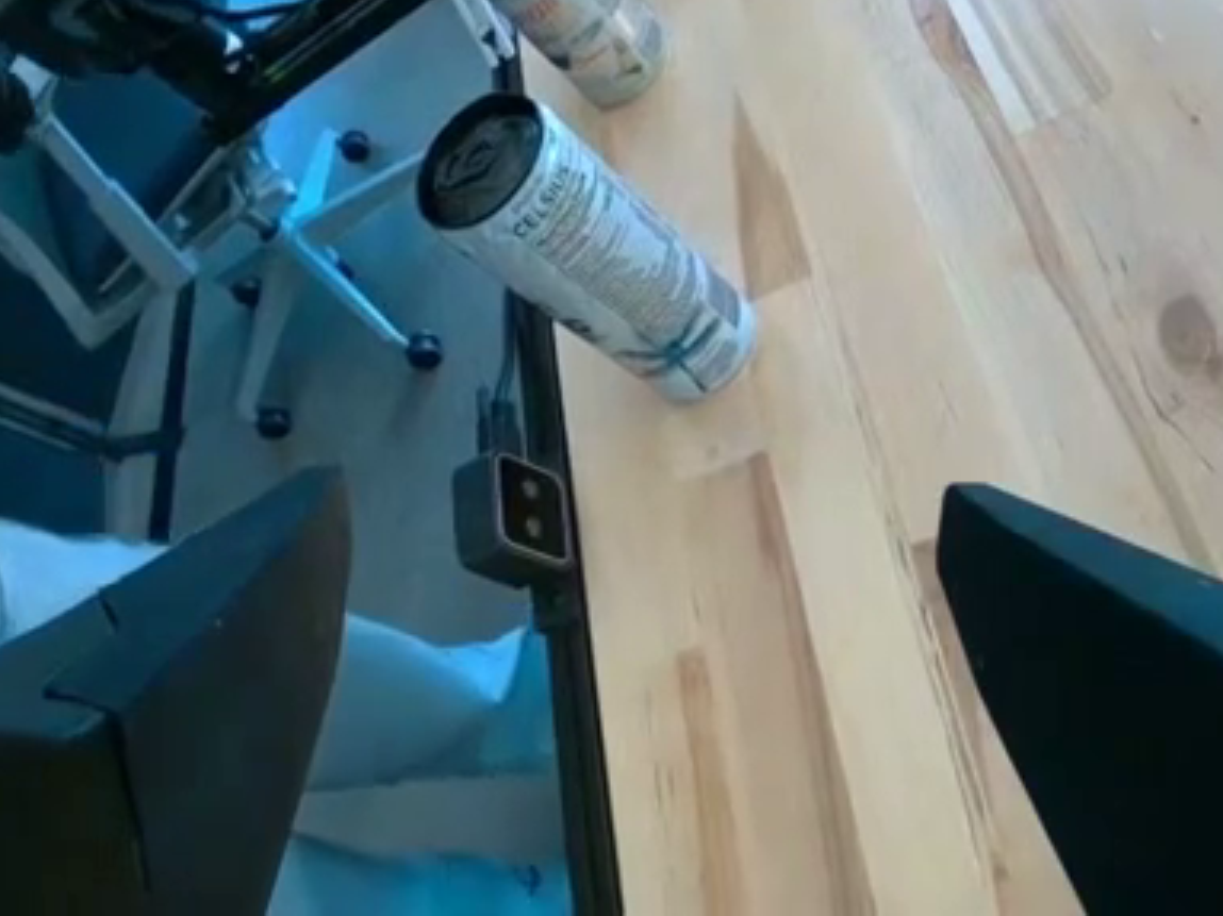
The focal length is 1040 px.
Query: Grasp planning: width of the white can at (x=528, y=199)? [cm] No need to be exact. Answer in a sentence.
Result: Edge to edge, the white can at (x=528, y=199) spans 5 cm.
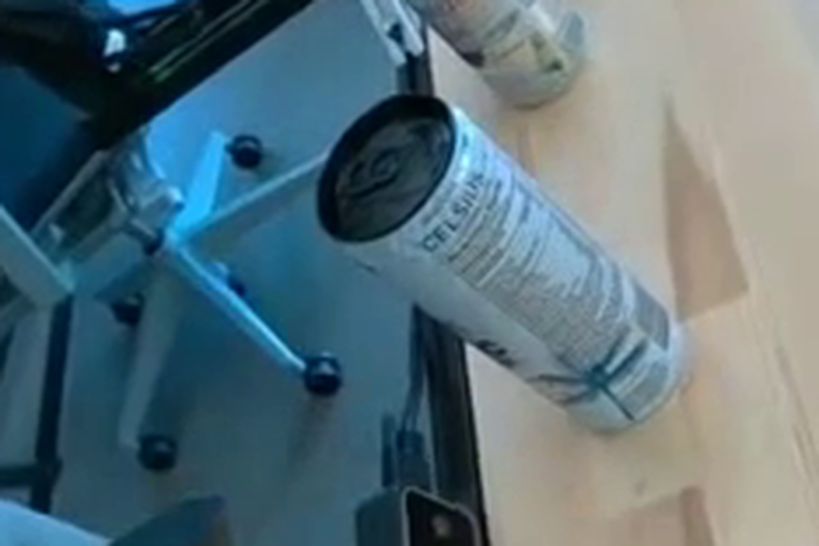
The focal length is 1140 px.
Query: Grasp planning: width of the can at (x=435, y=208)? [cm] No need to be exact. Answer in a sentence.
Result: Edge to edge, the can at (x=435, y=208) spans 5 cm.
